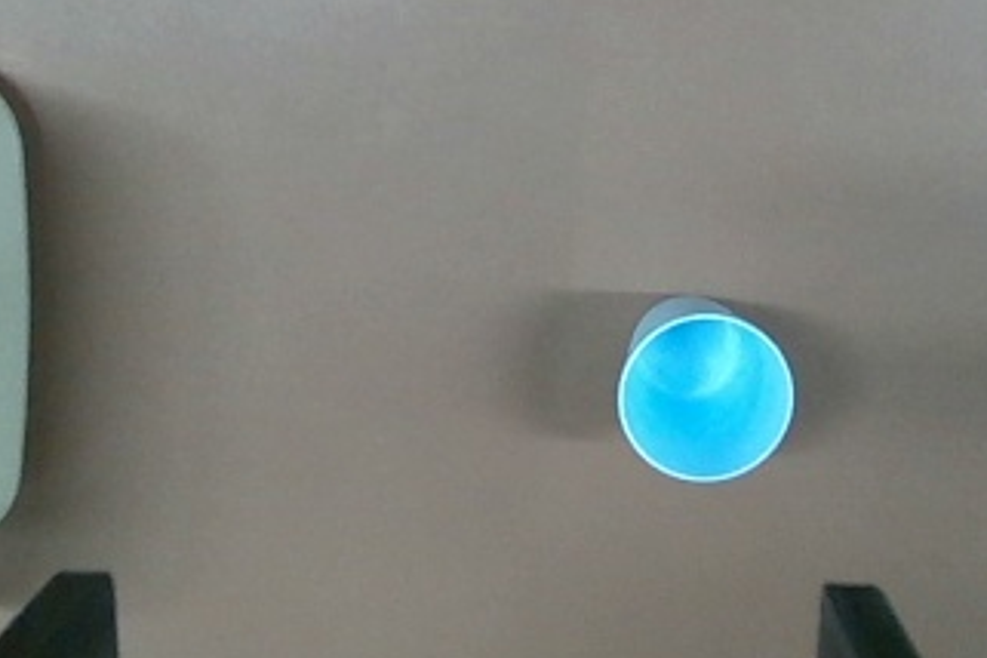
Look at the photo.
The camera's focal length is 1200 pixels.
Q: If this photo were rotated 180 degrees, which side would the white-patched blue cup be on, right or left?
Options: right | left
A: left
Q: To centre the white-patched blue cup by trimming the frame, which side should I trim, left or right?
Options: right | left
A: left
